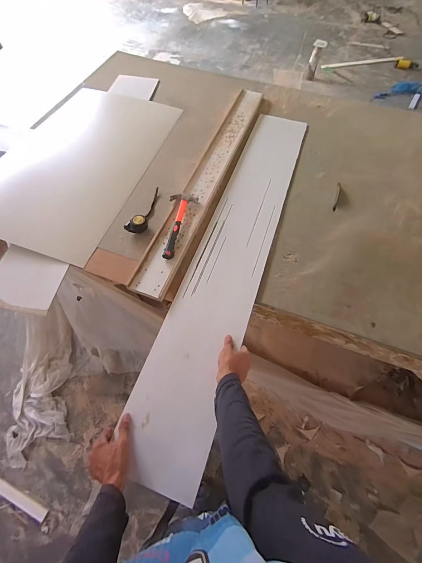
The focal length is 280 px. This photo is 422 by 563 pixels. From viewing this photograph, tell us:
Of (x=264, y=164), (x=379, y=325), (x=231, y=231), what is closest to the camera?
(x=379, y=325)

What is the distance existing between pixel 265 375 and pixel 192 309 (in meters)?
0.776

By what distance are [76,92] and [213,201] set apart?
884mm

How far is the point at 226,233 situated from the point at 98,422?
3.580ft

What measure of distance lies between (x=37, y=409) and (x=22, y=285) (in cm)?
81.6

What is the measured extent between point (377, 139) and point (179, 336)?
3.727ft

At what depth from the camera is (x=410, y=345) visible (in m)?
0.752

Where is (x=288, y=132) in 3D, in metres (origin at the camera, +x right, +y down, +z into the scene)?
(0.324, -0.629, 1.161)

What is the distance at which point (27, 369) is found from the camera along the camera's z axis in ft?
4.486

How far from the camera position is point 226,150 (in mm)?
1085

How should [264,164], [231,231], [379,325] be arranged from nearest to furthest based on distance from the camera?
[379,325], [231,231], [264,164]

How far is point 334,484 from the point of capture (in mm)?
1233

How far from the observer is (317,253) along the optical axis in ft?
2.894

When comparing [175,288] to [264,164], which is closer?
[175,288]

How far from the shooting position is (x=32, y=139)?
3.416 ft

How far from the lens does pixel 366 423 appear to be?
4.071ft

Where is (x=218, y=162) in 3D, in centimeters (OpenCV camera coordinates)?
(2.7, -45.9, 104.9)

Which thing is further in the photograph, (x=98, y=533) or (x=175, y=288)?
(x=175, y=288)

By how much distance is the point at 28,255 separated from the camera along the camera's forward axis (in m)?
0.830

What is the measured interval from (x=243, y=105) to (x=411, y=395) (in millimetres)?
1525

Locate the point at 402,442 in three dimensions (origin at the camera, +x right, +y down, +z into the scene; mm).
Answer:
(836, 704, 1258)

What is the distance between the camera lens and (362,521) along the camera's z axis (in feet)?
3.727

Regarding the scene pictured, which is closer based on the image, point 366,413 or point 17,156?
point 17,156
